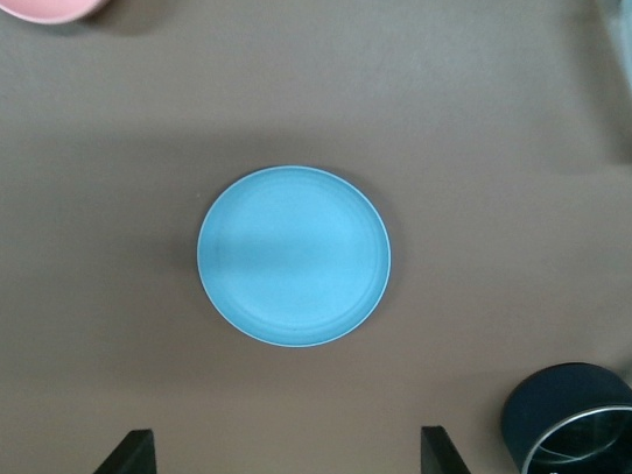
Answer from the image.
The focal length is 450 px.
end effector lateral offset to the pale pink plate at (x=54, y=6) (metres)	0.212 to the left
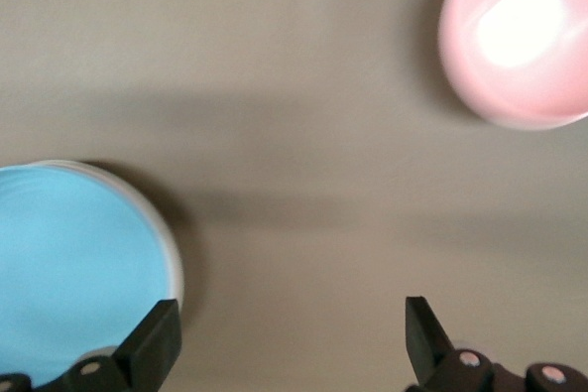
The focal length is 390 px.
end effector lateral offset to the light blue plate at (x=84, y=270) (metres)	0.189 to the left
